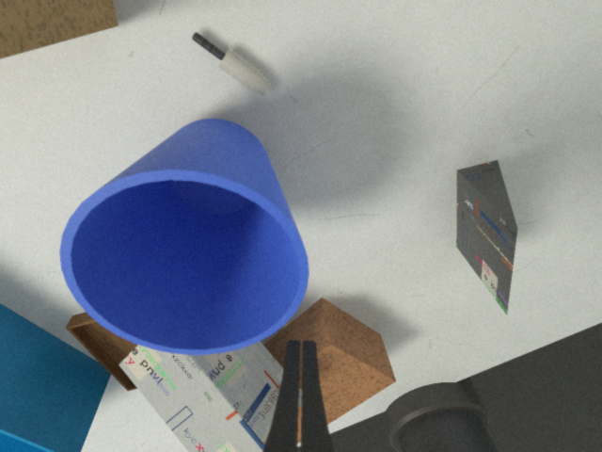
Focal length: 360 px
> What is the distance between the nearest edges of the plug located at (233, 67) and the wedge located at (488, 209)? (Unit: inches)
4.3
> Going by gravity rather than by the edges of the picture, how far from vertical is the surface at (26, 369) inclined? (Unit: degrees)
0
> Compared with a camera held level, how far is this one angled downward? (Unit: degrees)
56
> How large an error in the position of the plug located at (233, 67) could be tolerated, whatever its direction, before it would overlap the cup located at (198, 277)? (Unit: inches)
0.7
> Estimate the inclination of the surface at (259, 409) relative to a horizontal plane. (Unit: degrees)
90
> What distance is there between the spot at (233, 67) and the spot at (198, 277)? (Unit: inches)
3.6
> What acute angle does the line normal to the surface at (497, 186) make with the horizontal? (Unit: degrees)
0
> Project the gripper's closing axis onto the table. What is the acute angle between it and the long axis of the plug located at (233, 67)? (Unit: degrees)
36
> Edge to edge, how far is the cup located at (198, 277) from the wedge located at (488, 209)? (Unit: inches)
3.6
